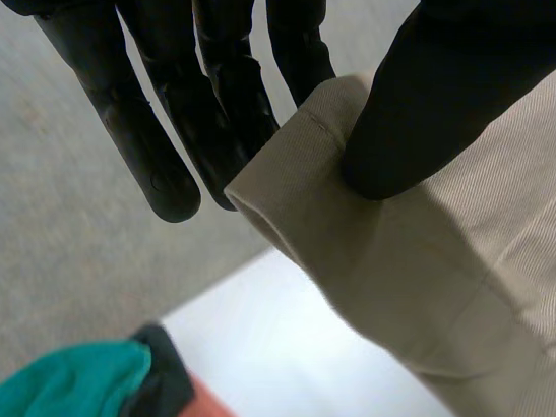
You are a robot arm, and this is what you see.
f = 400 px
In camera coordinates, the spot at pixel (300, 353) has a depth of 45 centimeters.
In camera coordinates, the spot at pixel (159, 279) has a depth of 72 centimeters.
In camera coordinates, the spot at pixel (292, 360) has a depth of 44 centimeters.
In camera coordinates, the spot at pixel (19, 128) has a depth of 62 centimeters.
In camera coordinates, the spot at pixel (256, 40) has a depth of 73 centimeters.
